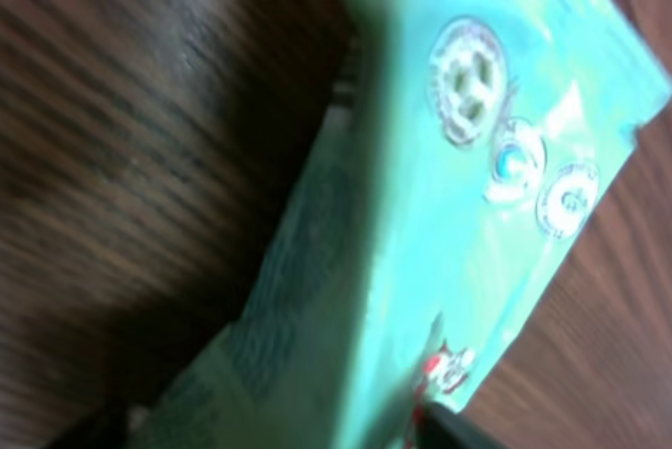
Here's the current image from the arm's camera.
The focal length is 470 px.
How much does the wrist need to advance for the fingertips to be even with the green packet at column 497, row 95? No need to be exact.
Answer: 2 cm along the approach axis.
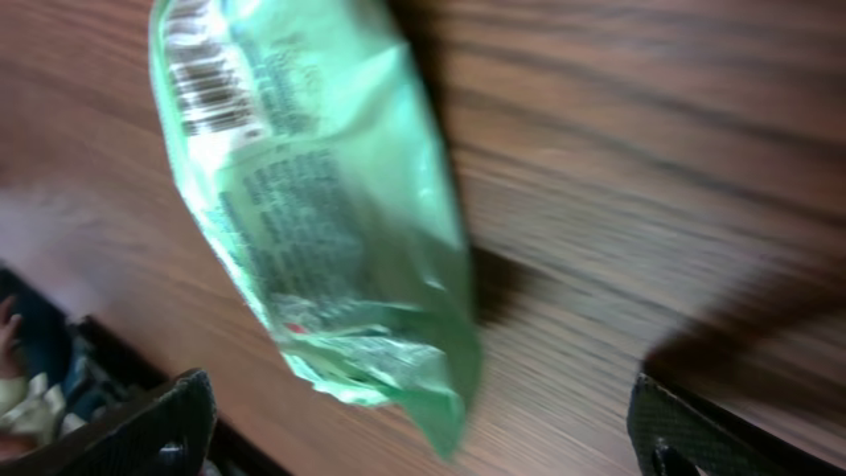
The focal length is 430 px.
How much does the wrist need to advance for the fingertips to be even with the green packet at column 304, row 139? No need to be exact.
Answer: 1 cm along the approach axis.
